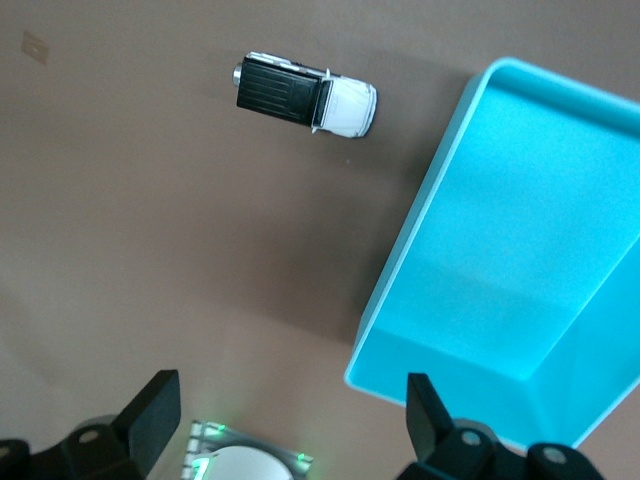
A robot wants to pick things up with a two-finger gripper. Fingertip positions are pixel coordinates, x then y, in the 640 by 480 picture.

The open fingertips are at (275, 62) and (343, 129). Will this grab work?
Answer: No

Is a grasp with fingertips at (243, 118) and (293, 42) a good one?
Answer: Yes

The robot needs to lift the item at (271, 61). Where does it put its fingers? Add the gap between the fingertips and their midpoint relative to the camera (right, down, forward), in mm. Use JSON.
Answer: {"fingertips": [[303, 136], [320, 58]], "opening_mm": 74, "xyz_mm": [-10, -138, 374]}

